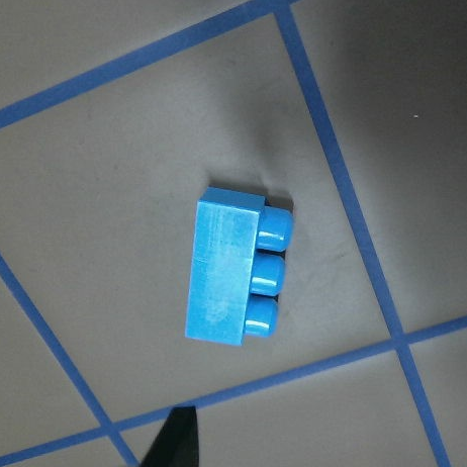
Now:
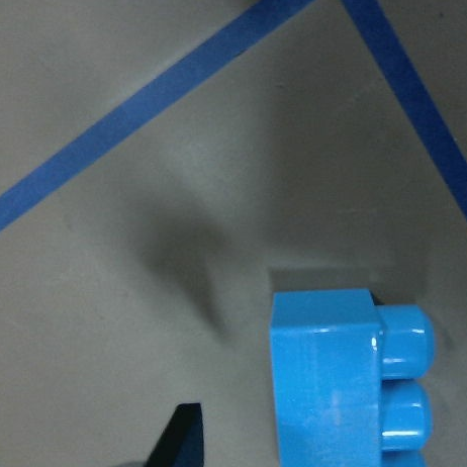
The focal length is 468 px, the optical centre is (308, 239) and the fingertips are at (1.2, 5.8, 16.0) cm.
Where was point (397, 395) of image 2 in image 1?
[265, 261]
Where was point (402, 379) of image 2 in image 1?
[270, 251]
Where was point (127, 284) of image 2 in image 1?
[118, 161]
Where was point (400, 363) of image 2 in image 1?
[269, 237]
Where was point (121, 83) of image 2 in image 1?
[139, 37]
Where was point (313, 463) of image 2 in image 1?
[209, 287]
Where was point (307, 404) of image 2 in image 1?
[211, 250]
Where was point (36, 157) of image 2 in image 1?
[79, 68]
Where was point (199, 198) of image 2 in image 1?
[173, 117]
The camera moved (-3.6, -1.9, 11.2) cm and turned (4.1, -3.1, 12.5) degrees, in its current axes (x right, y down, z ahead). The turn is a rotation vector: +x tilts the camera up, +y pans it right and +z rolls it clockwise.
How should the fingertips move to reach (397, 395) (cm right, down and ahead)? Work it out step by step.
Same point in image 1: (265, 261)
Lens distortion: small
Without the rotation = (265, 261) rotated by (-4.1, 3.1, -12.5) degrees = (299, 300)
Shift in x = 299 - 397 = -98 px
Pixels from centre = 299 - 308 = -9 px
Depth = (focal length * move right - pixels from centre * move ahead) / shift = (468 * (-3.6) - (-9) * 11.2) / (-98) = (-1684.8 - (-100.8)) / (-98) = -1584 / (-98) = 16.2 cm
Right of the camera = (x - centre x) * depth / focal length = (397 - 308) * 16.2 / 468 = 3.1 cm
Down from the camera = (y - centre y) * depth / focal length = (395 - 239) * 16.2 / 468 = 5.4 cm
Offset = (right, down, depth) - fingertips = (3.1, 5.4, 16.2) - (1.2, 5.8, 16.0) = (1.9, -0.4, 0.2) cm
If I closed now, would that point be between the fingertips? yes
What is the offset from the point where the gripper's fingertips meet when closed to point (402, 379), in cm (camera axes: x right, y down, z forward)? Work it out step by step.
Same point in image 1: (270, 251)
Lens distortion: small
Without the rotation = (270, 251) rotated by (-4.1, 3.1, -12.5) degrees = (302, 290)
Shift in x = 302 - 402 = -100 px
Pixels from centre = 302 - 308 = -6 px
Depth = (focal length * move right - pixels from centre * move ahead) / shift = (468 * (-3.6) - (-6) * 11.2) / (-100) = (-1684.8 - (-67.2)) / (-100) = -1617.6 / (-100) = 16.2 cm
Right of the camera = (x - centre x) * depth / focal length = (402 - 308) * 16.2 / 468 = 3.3 cm
Down from the camera = (y - centre y) * depth / focal length = (379 - 239) * 16.2 / 468 = 4.8 cm
Offset = (right, down, depth) - fingertips = (3.3, 4.8, 16.2) - (1.2, 5.8, 16.0) = (2.1, -1.0, 0.2) cm
If I closed now, would that point be between the fingertips? maybe
